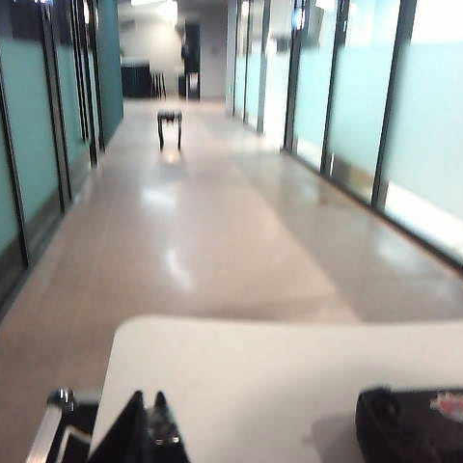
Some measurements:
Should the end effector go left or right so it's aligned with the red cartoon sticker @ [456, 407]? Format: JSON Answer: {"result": "right"}
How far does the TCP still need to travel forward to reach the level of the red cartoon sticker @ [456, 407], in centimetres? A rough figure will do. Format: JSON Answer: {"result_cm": 23}
